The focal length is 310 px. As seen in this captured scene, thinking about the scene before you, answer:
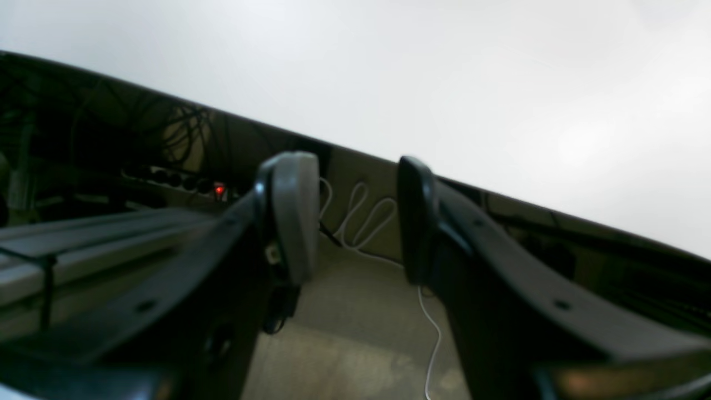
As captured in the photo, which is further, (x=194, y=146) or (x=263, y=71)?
(x=194, y=146)

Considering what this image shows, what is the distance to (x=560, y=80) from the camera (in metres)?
0.188

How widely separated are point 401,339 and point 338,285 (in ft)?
0.878

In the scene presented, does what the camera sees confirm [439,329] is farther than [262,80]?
Yes

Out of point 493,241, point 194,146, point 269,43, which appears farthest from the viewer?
point 194,146

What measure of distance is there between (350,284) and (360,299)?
5.7 cm

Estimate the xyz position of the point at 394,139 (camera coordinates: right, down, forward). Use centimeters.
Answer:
(2.4, -3.9, 19.1)

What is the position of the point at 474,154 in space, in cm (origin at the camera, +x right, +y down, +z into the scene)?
(7.5, -2.9, 19.2)

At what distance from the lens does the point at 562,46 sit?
18.5 centimetres

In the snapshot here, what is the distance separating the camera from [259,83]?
0.187 metres

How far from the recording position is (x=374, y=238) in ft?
3.080

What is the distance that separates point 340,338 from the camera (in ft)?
3.134

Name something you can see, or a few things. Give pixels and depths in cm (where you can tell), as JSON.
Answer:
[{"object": "small red light", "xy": [220, 190], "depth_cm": 83.0}, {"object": "white cable", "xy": [374, 215]}]

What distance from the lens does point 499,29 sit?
18.3cm

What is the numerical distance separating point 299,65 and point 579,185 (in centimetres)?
19.3

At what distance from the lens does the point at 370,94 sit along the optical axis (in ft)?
0.619

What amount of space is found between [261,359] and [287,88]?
0.986 metres

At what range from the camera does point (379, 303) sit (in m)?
0.951
